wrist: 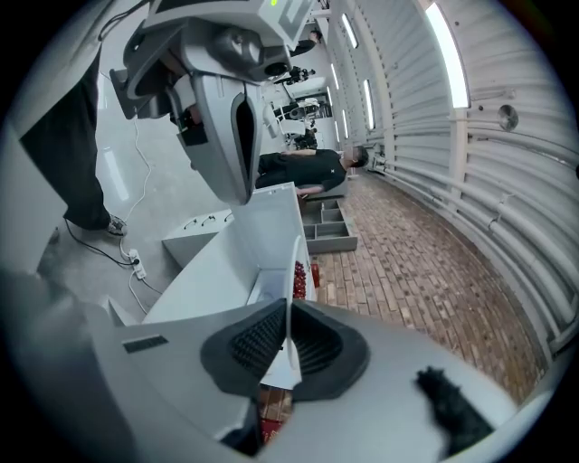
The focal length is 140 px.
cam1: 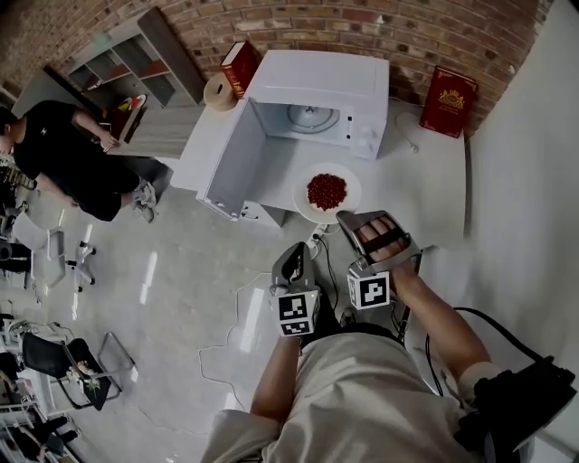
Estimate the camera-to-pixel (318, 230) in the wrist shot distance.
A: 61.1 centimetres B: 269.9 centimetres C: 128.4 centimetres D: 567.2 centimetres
C: 128.4 centimetres
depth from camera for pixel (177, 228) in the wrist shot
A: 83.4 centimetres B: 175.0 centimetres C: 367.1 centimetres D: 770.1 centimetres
A: 83.4 centimetres
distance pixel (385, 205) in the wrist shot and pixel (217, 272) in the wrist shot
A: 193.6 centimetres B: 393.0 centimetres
A: 193.6 centimetres
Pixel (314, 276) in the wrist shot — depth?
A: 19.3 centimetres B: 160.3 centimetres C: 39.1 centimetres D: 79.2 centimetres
D: 79.2 centimetres
